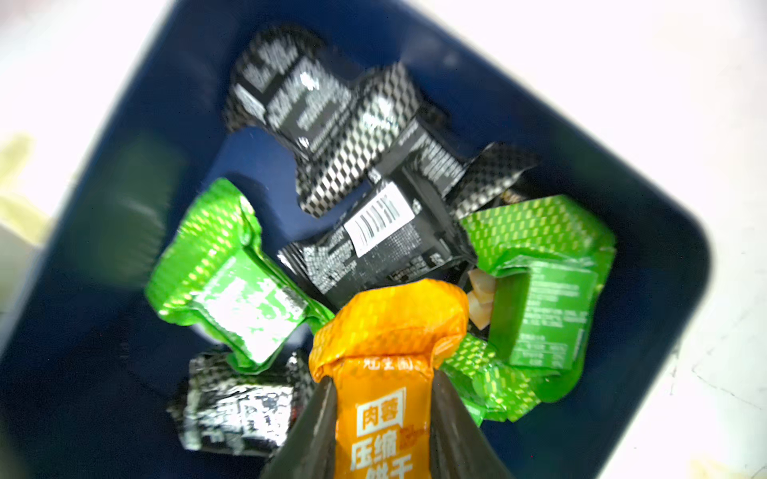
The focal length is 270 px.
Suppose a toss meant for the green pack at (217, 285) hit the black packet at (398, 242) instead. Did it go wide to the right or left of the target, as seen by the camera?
right

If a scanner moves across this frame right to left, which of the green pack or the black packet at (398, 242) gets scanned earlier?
the black packet

